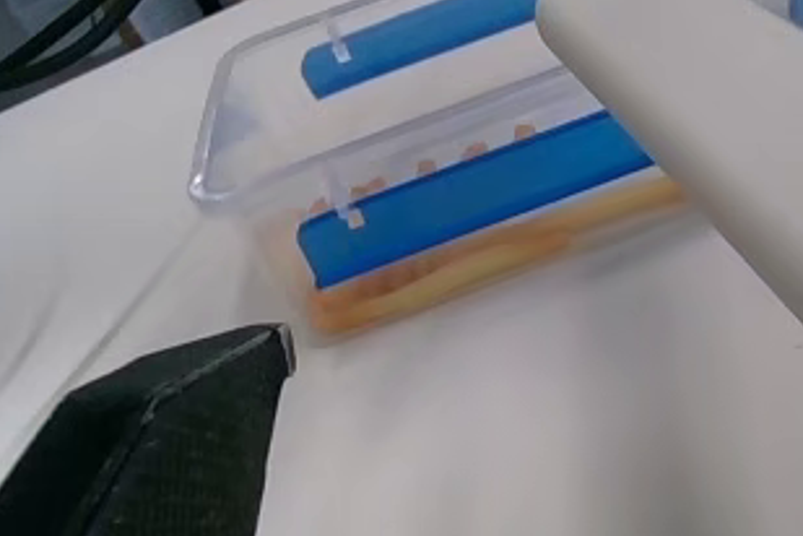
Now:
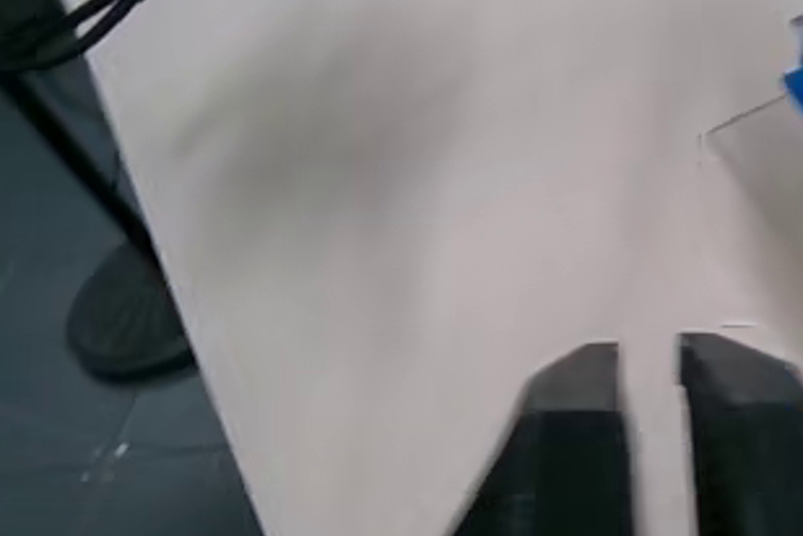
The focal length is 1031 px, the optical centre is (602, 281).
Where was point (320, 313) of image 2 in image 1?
out of view
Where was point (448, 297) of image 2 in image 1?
hidden
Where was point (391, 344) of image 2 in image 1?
out of view
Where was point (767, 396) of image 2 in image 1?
on the gripper
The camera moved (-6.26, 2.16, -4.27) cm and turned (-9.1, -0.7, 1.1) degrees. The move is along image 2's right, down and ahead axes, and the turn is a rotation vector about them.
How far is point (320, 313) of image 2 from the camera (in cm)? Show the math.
Match in image 1: out of view, so can't triangulate
Depth: about 35.2 cm
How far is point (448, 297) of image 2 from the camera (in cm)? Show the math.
Match in image 1: hidden, so can't triangulate
Depth: about 33.8 cm
